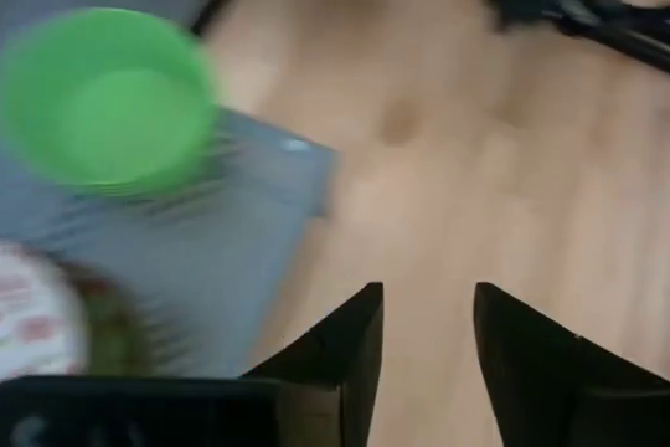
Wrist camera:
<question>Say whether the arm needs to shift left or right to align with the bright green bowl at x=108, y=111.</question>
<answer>left</answer>
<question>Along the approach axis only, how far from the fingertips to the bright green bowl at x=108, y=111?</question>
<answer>approx. 7.2 in</answer>
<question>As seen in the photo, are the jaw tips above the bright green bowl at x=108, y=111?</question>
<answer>no</answer>
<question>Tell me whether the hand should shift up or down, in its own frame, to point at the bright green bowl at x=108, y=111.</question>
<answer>up</answer>
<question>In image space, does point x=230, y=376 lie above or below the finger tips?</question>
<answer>below</answer>
